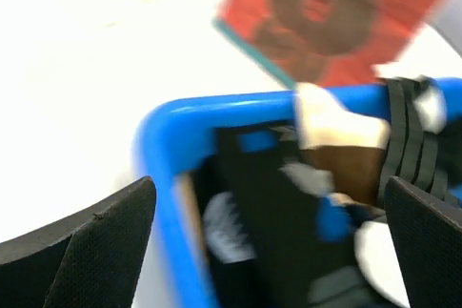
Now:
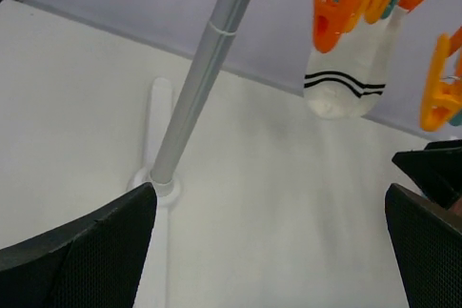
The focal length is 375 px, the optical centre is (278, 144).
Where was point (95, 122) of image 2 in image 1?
out of view
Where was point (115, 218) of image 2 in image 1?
on the gripper
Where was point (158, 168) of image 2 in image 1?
out of view
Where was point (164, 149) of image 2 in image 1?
out of view
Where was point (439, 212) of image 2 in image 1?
on the gripper
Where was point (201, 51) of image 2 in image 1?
out of view
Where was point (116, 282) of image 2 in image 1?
on the gripper
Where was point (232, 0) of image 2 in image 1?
out of view
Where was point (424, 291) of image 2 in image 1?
on the gripper
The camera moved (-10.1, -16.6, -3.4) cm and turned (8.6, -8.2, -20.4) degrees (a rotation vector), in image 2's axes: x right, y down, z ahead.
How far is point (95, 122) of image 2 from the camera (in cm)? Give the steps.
Same point in image 1: out of view, so can't triangulate
Depth ≈ 48.1 cm
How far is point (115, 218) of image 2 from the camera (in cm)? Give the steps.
Same point in image 1: it moves with the camera, so can't triangulate
Depth ≈ 11.1 cm
